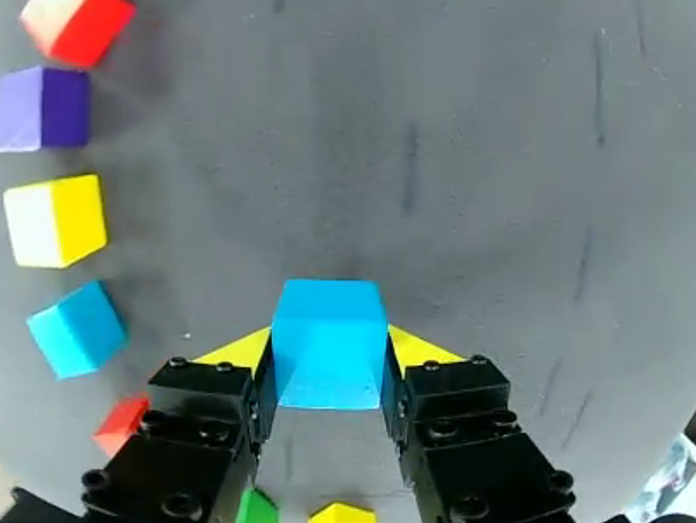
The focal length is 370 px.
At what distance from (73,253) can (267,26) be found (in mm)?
109

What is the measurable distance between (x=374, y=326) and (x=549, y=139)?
0.317 ft

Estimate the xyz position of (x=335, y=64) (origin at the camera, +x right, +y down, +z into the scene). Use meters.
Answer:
(-0.004, -0.065, 0.110)

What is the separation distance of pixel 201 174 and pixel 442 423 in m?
0.110

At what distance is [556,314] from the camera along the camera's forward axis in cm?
14.3

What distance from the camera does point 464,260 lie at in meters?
0.134

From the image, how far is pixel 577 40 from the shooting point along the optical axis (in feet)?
0.345

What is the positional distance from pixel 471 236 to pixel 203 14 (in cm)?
12.9

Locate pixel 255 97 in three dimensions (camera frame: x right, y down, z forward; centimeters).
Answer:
(-3.2, -5.5, 11.3)

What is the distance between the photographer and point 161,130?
0.116 meters

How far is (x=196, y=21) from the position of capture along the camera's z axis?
0.337ft

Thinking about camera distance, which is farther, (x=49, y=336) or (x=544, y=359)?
(x=544, y=359)

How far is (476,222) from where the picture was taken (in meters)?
0.129

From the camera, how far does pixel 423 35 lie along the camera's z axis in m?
0.107

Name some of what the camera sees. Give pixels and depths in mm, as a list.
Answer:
- light blue cube (328, 331): 92 mm

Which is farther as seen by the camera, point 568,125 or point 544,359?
point 544,359

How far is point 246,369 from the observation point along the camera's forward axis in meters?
0.078
